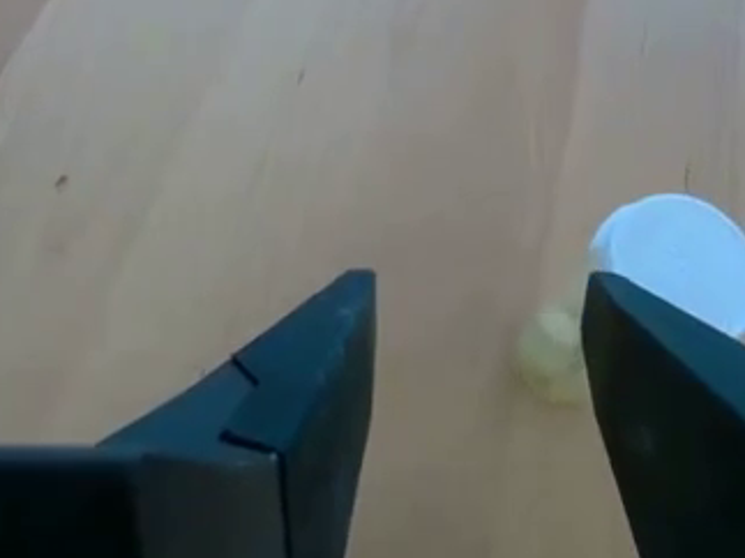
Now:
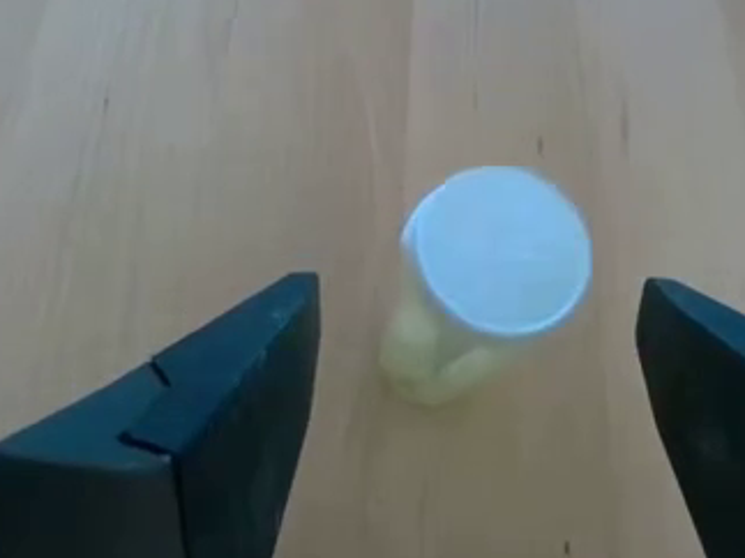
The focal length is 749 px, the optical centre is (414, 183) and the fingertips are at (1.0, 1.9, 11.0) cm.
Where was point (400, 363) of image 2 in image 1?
[536, 361]
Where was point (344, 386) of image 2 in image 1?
[482, 379]
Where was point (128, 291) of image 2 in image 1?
[298, 254]
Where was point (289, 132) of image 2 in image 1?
[456, 134]
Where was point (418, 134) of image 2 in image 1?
[575, 156]
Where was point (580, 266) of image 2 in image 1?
out of view
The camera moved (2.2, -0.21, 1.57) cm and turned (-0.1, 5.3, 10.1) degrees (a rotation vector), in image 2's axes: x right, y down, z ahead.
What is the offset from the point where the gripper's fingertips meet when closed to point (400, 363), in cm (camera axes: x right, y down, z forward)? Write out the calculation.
Match in image 1: (536, 361)
Lens distortion: small
With the camera's turn undone = (536, 361) rotated by (0.1, -5.3, -10.1) degrees = (495, 340)
Shift in x = 495 − 400 = 95 px
Pixels from centre = 495 − 414 = 81 px
Depth = (focal length × move right − pixels from centre × move ahead) ÷ shift = (749 × 2.2 − 81 × 1.57) ÷ 95 = (1647.8 − 127.17) ÷ 95 = 1520.63 ÷ 95 = 16.0 cm
Right of the camera = (x − centre x) × depth ÷ focal length = (400 − 414) × 16.0 ÷ 749 = -0.3 cm
Down from the camera = (y − centre y) × depth ÷ focal length = (363 − 183) × 16.0 ÷ 749 = 3.8 cm
Offset = (right, down, depth) − fingertips = (-0.3, 3.8, 16.0) − (1.0, 1.9, 11.0) = (-1.3, 1.9, 5.0) cm
Is that point where the fingertips would close? no
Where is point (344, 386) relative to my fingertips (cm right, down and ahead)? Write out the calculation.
Match in image 1: (482, 379)
Lens distortion: small
With the camera's turn undone = (482, 379) rotated by (0.1, -5.3, -10.1) degrees = (446, 368)
Shift in x = 446 − 344 = 102 px
Pixels from centre = 446 − 414 = 32 px
Depth = (focal length × move right − pixels from centre × move ahead) ÷ shift = (749 × 2.2 − 32 × 1.57) ÷ 102 = (1647.8 − 50.24) ÷ 102 = 1597.56 ÷ 102 = 15.7 cm
Right of the camera = (x − centre x) × depth ÷ focal length = (344 − 414) × 15.7 ÷ 749 = -1.5 cm
Down from the camera = (y − centre y) × depth ÷ focal length = (386 − 183) × 15.7 ÷ 749 = 4.3 cm
Offset = (right, down, depth) − fingertips = (-1.5, 4.3, 15.7) − (1.0, 1.9, 11.0) = (-2.5, 2.4, 4.7) cm
Is that point where the fingertips would close? no
